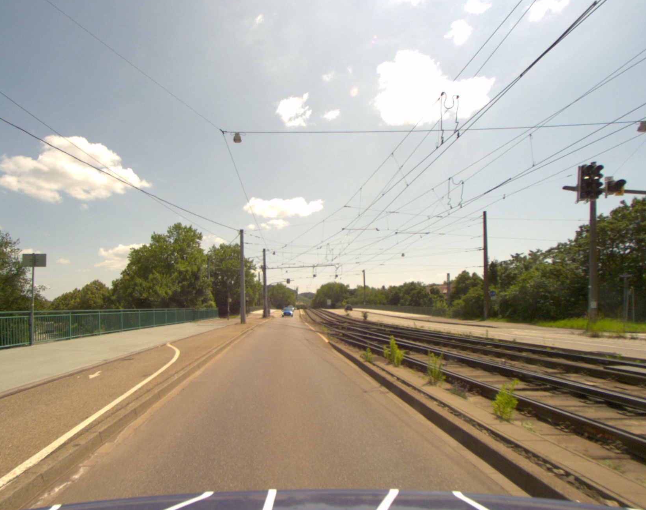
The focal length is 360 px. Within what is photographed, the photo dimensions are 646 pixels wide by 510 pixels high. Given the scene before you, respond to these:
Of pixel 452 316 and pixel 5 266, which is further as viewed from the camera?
pixel 452 316

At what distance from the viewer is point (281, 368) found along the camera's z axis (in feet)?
30.2

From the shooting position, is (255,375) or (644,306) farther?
(644,306)

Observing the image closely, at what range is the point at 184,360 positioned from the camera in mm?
9692

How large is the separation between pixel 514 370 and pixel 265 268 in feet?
151

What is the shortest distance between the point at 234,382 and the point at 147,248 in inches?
1858

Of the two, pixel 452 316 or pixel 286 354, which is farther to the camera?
pixel 452 316

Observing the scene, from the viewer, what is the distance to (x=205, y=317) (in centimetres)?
3808

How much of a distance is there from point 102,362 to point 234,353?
167 inches

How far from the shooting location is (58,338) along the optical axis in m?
13.4

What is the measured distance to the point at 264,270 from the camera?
54.9 m

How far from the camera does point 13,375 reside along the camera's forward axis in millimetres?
7431

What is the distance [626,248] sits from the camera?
3496cm

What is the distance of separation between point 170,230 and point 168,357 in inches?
1845

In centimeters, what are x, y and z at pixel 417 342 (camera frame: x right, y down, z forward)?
(400, 387, 1609)

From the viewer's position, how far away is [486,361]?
10.9 m

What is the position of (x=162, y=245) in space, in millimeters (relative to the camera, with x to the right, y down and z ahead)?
(-23865, -1438, 50719)

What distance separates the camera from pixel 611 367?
30.8 feet

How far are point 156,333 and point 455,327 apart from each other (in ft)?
76.5

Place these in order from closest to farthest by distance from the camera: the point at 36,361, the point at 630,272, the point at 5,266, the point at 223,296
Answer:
1. the point at 36,361
2. the point at 630,272
3. the point at 5,266
4. the point at 223,296

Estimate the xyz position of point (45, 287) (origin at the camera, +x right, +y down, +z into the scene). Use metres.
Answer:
(-30.99, 3.37, 35.97)

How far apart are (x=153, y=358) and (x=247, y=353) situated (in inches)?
128

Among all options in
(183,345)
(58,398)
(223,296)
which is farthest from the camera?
(223,296)
